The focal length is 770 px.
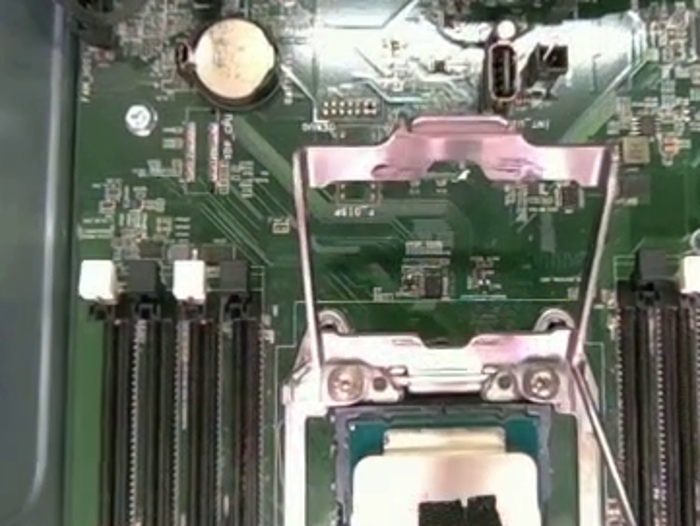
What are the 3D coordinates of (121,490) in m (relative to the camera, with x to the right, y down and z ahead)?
(-0.053, 0.053, 0.188)

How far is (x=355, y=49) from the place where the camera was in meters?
0.19

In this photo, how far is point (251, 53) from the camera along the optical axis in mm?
188

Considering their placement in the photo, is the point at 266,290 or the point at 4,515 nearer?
the point at 4,515

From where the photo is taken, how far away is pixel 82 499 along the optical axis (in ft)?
0.62

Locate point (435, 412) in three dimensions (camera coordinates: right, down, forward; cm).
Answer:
(2.0, 3.5, 18.3)

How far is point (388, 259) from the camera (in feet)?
0.62

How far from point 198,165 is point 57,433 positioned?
0.07 m

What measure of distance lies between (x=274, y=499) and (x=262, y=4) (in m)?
0.12

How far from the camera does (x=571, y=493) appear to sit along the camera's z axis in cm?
18.4

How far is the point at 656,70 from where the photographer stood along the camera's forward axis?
0.19 metres

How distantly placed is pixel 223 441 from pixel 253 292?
3.6 centimetres

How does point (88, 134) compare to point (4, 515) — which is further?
point (88, 134)

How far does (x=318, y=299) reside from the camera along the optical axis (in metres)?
0.19

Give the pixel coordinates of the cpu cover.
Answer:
[452,156]

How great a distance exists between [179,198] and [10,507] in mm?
77

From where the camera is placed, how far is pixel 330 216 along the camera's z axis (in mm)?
191
